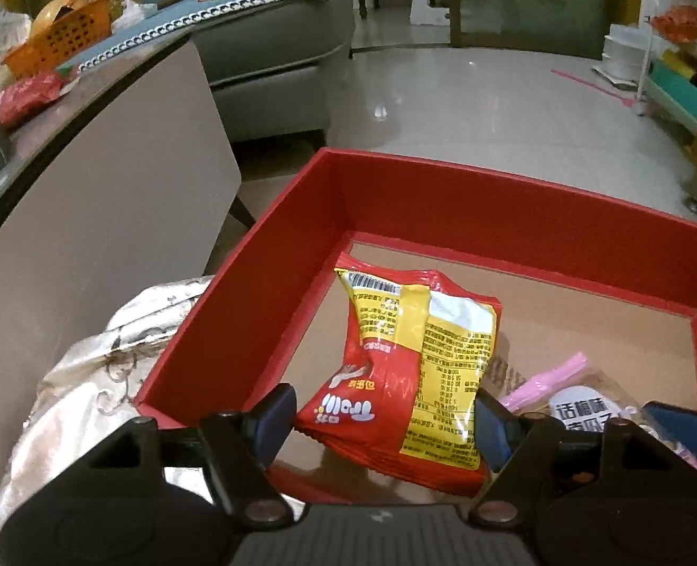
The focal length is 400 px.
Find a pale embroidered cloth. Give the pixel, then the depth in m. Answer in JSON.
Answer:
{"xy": [87, 385], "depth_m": 0.217}

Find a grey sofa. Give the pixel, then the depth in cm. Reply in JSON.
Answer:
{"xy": [277, 53], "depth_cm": 58.2}

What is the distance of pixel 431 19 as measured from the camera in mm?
1657

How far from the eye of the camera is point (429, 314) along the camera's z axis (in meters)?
0.14

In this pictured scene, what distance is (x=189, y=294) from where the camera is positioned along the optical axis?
265 mm

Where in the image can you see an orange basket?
[66,31]

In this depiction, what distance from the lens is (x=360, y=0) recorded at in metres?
1.87

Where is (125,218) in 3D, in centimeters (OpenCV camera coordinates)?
(-23.3, -6.9, 36.0)

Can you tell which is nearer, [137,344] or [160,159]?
[137,344]

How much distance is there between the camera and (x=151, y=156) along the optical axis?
399mm

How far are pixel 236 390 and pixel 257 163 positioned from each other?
0.78 m

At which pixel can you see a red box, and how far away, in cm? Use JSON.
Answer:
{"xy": [536, 211], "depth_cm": 20.3}

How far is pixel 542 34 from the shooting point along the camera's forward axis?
4.161ft

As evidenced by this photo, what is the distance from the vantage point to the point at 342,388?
136 mm

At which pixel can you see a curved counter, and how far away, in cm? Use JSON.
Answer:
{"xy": [61, 190], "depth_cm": 26.5}

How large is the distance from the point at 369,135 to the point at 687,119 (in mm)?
822

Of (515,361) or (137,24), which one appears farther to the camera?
(137,24)

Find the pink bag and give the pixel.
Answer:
[584, 406]

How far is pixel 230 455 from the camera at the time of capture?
0.257 ft

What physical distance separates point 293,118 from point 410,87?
1.917 ft

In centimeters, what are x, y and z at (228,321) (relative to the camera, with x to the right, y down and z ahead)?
(-6.0, 1.8, 18.8)

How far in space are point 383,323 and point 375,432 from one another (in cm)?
3.9

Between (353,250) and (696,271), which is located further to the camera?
(353,250)
